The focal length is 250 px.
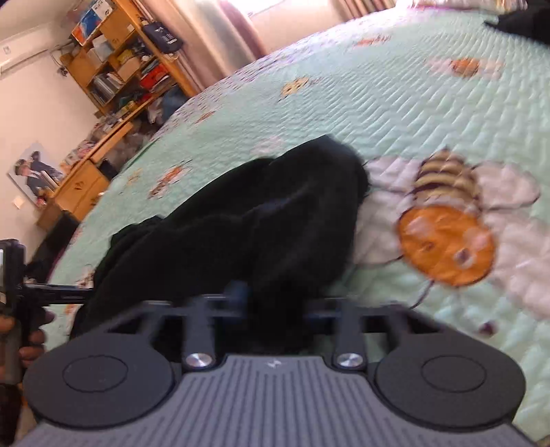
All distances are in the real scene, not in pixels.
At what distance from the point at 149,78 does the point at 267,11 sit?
130.4 cm

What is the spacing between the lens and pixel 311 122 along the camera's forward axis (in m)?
0.33

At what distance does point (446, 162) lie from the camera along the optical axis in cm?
16.6

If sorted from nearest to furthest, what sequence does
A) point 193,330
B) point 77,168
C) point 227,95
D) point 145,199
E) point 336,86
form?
point 193,330
point 336,86
point 145,199
point 227,95
point 77,168

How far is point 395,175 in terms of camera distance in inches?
7.38

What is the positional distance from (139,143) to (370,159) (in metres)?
2.52

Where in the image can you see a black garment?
[247,220]

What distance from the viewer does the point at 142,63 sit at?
6.080 feet

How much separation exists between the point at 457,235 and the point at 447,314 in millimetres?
52

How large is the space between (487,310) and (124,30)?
2.78 metres

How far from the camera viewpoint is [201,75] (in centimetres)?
213.3

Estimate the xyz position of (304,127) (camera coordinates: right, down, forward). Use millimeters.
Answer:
(39, -132, 333)

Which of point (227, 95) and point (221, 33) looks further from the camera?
point (221, 33)

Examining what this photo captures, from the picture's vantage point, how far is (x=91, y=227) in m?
0.67

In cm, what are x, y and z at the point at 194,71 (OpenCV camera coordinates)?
(-79.5, -148.3, 209.6)

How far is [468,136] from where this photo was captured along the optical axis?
6.62 inches

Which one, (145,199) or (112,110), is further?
(112,110)

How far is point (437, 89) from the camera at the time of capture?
241 millimetres
